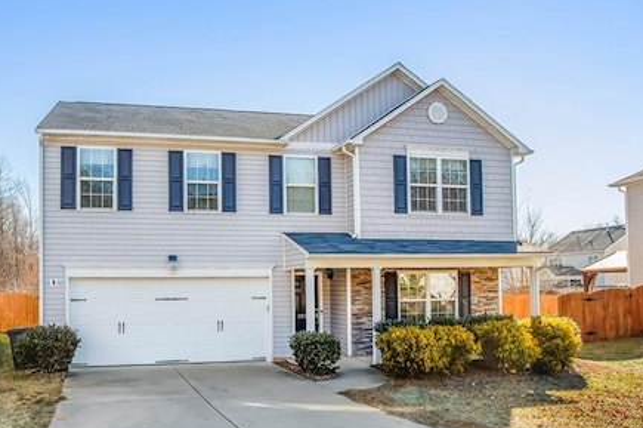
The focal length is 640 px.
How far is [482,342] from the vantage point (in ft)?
43.8

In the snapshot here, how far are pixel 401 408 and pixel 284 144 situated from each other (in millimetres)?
7832

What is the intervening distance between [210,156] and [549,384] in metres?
9.02

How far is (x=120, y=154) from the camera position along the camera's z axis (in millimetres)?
14698

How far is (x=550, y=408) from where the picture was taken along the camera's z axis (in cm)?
1001

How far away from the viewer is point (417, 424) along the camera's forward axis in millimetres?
8741

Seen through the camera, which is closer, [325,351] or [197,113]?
[325,351]

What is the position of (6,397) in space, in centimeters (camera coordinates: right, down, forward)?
(-540, 314, 1059)

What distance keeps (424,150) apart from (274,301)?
538 cm

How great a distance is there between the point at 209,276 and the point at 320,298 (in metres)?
3.08

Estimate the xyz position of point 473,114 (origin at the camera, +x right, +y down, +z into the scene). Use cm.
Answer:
(392, -255, 1668)

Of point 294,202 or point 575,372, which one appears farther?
point 294,202

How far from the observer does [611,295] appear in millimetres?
19556

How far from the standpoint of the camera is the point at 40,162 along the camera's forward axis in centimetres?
1422

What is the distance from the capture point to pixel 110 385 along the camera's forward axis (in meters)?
11.8

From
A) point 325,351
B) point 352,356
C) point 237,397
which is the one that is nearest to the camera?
point 237,397

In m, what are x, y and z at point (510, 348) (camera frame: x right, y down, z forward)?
(3.84, 2.74, 12.98)

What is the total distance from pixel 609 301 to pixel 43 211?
16226 millimetres

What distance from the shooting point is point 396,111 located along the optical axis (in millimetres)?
15935

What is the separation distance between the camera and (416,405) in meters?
10.2

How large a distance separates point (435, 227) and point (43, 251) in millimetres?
9454

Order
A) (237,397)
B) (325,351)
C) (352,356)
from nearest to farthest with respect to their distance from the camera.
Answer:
(237,397)
(325,351)
(352,356)
